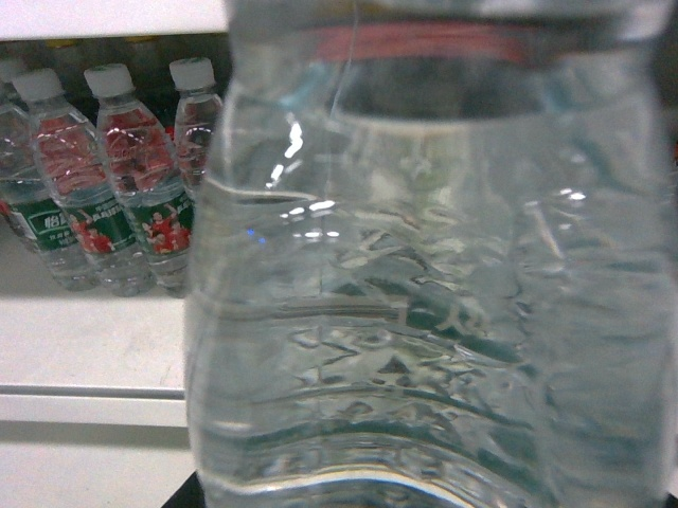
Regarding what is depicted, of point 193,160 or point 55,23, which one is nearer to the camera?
point 55,23

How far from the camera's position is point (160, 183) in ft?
1.219

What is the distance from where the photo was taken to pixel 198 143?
350 mm

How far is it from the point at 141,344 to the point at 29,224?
0.540 ft

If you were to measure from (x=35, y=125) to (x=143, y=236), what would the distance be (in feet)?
0.405

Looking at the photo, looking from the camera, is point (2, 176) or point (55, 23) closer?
point (55, 23)

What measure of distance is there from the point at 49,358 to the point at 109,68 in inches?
10.67

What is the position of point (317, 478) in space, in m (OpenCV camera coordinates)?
(-0.007, 0.050, 0.098)

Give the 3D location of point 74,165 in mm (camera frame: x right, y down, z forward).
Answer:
(-236, -85, 366)

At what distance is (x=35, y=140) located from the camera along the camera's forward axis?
0.357 m

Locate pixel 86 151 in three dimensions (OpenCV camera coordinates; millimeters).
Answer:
(-226, -97, 367)

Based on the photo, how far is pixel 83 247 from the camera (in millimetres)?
419

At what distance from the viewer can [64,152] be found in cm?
36.0

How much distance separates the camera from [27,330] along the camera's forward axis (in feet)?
1.410

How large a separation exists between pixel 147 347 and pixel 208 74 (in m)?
0.252

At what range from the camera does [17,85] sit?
1.110ft

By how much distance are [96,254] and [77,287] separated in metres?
0.079

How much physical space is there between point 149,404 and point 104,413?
4.8cm

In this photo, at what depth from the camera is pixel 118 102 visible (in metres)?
0.339

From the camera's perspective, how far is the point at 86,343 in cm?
41.0
